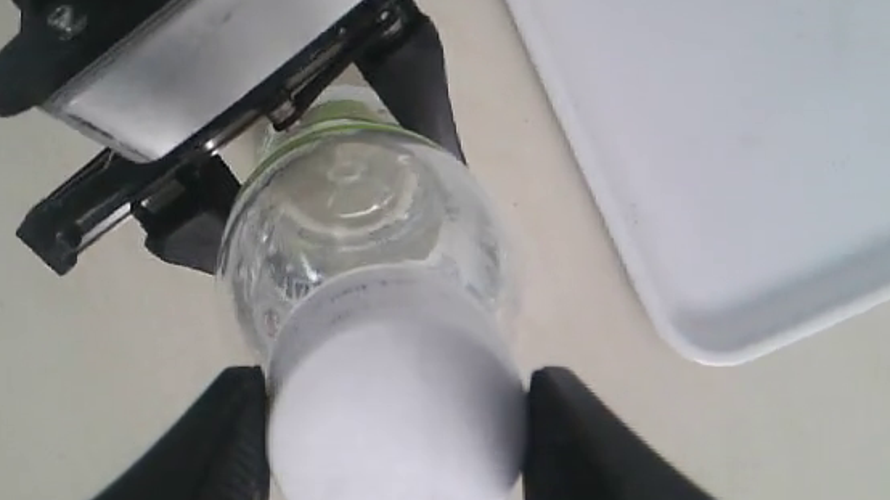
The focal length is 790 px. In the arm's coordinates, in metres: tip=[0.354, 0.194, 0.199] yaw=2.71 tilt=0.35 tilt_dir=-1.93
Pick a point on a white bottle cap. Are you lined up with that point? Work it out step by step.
White bottle cap: at (392, 433)
Spot straight below the gripper: (395, 282)
Gap right in the picture ≈ -0.002 m
Gap up in the picture ≈ 0.006 m (as if seen from straight overhead; perspective puts the point's pixel below the landing spot)
Picture right, in the arm's axes = (cos(yaw), sin(yaw)) = (cos(2.71), sin(2.71)) = (-0.908, 0.418)
Picture up, in the arm's axes = (-sin(yaw), cos(yaw)) = (-0.418, -0.908)
Move = gap right × picture right + gap up × picture up = -0.002 × (-0.908, 0.418) + 0.006 × (-0.418, -0.908) = (-0.001, -0.006) m
Goal = tip + move = (0.354, 0.194) + (-0.001, -0.006) = (0.353, 0.188) m
Length of the move = √((-0.001)² + (-0.006)²) = 0.006 m
Lined up (within 0.02 m)? 0.006 < 0.02, so yes
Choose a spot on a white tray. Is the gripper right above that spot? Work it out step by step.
White tray: at (714, 63)
Spot straight below the gripper: (395, 282)
Gap right in the picture ≈ 0.135 m
Gap up in the picture ≈ 0.096 m
Picture right, in the arm's axes = (cos(yaw), sin(yaw)) = (cos(2.71), sin(2.71)) = (-0.908, 0.418)
Picture up, in the arm's axes = (-sin(yaw), cos(yaw)) = (-0.418, -0.908)
Move = gap right × picture right + gap up × picture up = 0.135 × (-0.908, 0.418) + 0.096 × (-0.418, -0.908) = (-0.163, -0.031) m
Goal = tip + move = (0.354, 0.194) + (-0.163, -0.031) = (0.191, 0.163) m
Length of the move = √((-0.163)² + (-0.031)²) = 0.166 m
Lined up (within 0.02 m)? 0.166 ≥ 0.02, so no
